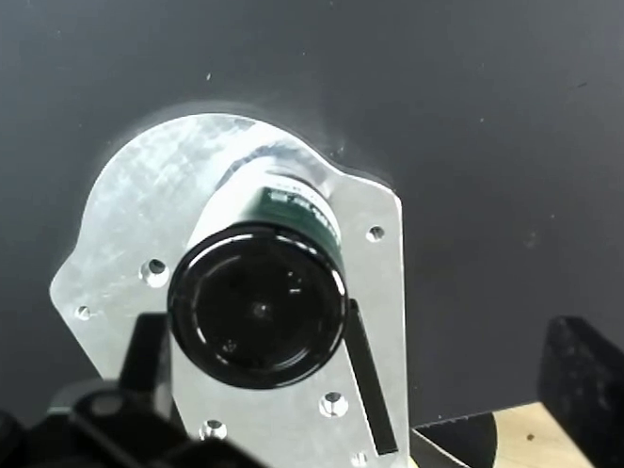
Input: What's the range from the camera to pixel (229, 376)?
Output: I'd say 0.237m.
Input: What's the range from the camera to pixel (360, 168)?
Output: I'd say 0.357m.
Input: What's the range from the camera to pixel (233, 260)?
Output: I'd say 0.224m.
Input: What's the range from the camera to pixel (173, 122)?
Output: I'd say 0.328m.
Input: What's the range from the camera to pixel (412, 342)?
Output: I'd say 0.388m.
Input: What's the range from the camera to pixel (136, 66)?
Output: I'd say 0.338m.
